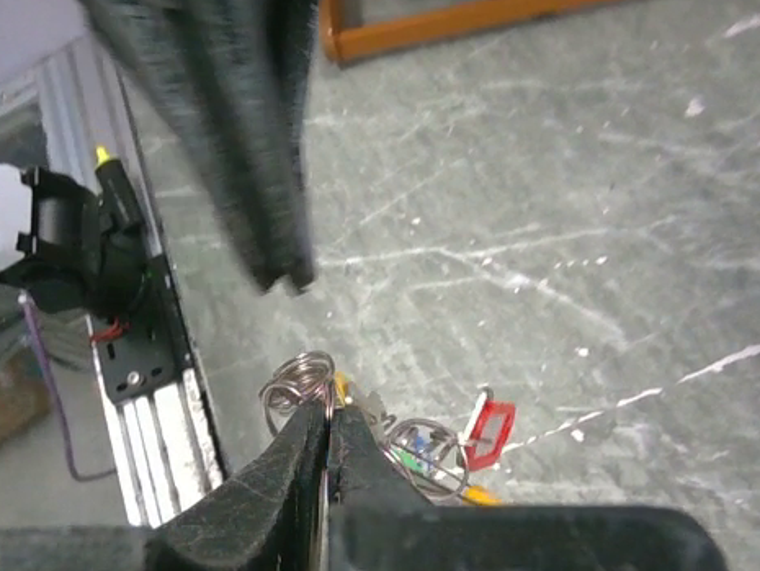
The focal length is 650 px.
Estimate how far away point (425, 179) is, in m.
0.53
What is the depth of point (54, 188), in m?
0.45
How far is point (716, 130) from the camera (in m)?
0.47
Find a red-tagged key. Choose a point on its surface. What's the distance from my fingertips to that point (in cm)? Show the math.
Where the fingertips would meet: pixel (343, 410), depth ≈ 14.9 cm
Red-tagged key: pixel (487, 431), depth ≈ 46.5 cm
Forward = object depth - fingertip depth = 46.5 - 14.9 = 31.6 cm
Right of the fingertips ≈ 9.8 cm
Down from the fingertips ≈ 5.1 cm
Straight-line distance = √(forward² + right² + down²) = √(31.6² + 9.8² + 5.1²) = 33.5 cm
